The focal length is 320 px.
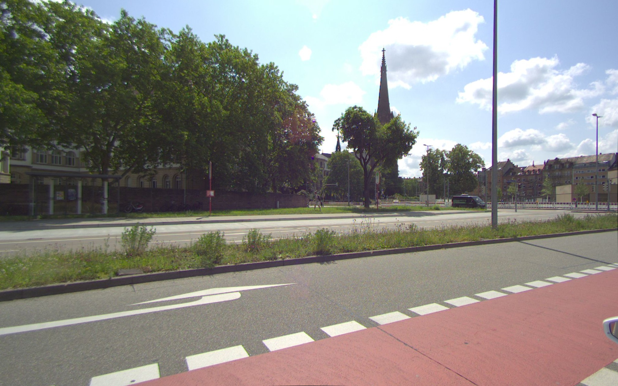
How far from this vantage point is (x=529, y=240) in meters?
10.6

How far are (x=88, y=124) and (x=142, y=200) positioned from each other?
25.6 ft

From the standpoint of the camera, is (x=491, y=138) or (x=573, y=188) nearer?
(x=491, y=138)

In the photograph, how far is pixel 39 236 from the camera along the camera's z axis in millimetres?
11941

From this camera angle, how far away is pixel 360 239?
842 centimetres

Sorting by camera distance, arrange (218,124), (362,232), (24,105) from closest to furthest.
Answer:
(362,232)
(24,105)
(218,124)

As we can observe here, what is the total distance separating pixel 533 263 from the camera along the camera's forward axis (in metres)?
7.02

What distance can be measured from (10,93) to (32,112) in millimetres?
1462

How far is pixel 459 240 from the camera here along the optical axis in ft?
31.4

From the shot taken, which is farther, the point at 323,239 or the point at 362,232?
the point at 362,232

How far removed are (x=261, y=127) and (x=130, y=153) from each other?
12.5 metres

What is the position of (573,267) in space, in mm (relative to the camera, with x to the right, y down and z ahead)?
(5496, 1456, 6643)

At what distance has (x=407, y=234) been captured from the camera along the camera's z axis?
9.48 metres

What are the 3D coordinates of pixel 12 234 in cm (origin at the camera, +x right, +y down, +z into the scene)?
(-1203, 152, 1275)

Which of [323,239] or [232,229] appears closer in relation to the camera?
[323,239]

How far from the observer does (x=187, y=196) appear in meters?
34.3

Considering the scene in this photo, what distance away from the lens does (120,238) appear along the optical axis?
258 inches

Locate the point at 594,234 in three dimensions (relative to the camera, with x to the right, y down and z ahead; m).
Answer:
(10.99, 1.45, 12.31)

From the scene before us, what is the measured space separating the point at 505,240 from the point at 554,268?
3.69m

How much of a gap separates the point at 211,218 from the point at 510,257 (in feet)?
51.3

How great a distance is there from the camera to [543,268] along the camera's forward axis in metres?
6.63

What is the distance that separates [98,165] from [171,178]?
17839mm

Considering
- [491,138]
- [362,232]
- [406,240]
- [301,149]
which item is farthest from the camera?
[301,149]
